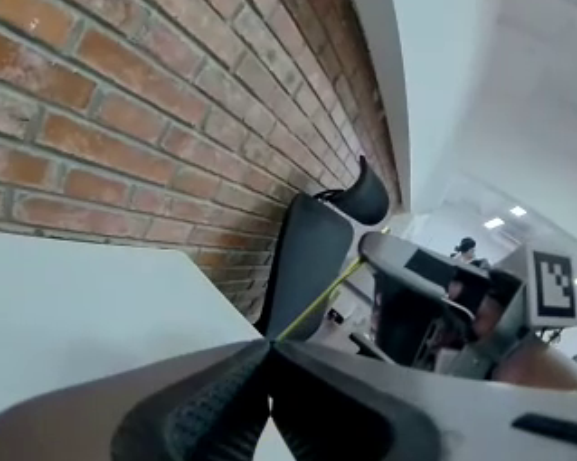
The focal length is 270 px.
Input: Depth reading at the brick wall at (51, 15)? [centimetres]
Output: Roughly 18.9 cm
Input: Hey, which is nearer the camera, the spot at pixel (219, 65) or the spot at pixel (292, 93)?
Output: The spot at pixel (219, 65)
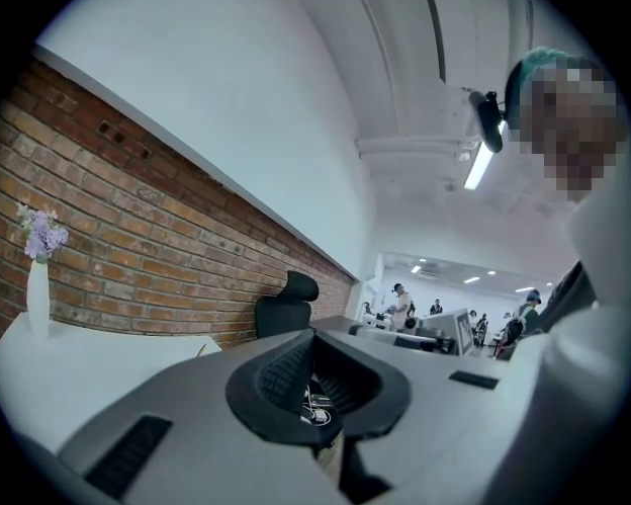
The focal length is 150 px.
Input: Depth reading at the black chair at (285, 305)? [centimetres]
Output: Roughly 95.4 cm
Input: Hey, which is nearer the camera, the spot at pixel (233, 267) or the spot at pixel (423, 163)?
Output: The spot at pixel (233, 267)
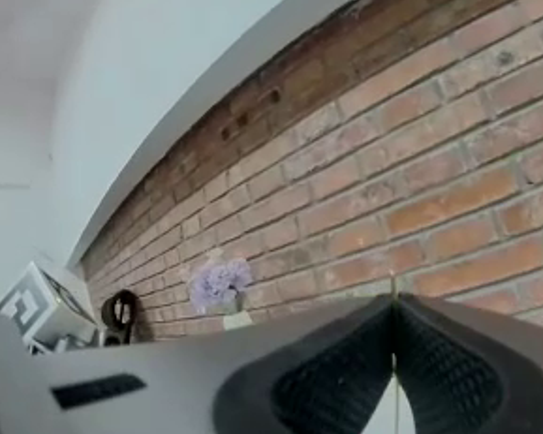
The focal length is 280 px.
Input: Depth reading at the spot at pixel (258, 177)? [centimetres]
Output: Roughly 70.2 cm
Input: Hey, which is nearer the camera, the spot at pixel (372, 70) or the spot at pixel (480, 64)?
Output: The spot at pixel (480, 64)
